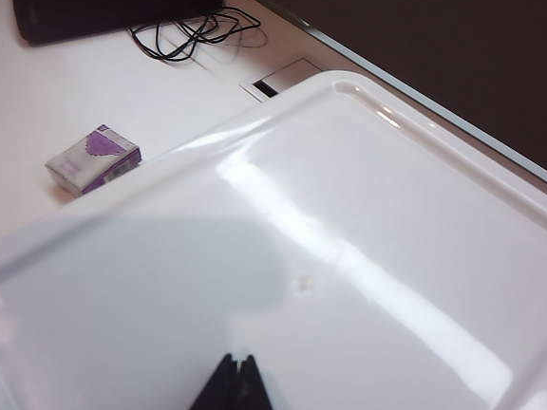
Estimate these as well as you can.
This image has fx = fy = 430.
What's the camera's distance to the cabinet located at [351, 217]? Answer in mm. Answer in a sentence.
The cabinet located at [351, 217] lies at roughly 428mm from the camera.

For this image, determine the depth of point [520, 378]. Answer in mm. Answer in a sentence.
The distance between the lens and point [520, 378] is 344mm.

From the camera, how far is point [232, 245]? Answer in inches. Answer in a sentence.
Relative to the camera, point [232, 245] sits at a depth of 15.8in.

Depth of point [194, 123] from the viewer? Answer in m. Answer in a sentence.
Looking through the camera, point [194, 123] is about 0.505m away.

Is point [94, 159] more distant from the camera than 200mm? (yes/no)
yes

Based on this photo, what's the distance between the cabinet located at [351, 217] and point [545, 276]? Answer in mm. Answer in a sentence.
The direct distance between the cabinet located at [351, 217] and point [545, 276] works out to 185mm.

